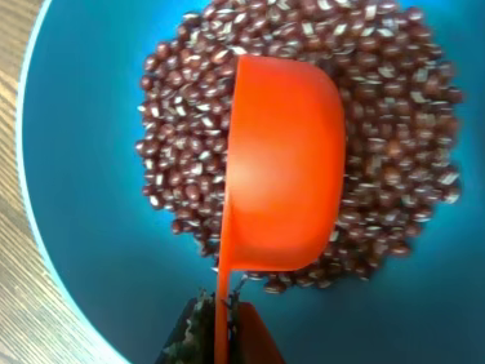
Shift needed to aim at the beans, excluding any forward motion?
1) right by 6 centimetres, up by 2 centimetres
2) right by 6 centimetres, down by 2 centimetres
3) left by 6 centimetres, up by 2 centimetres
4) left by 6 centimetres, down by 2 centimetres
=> 1
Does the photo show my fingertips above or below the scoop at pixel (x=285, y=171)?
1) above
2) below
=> 2
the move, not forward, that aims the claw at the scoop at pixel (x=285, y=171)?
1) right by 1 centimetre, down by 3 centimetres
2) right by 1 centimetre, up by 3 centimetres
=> 2
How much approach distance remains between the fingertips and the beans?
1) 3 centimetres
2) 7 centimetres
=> 2
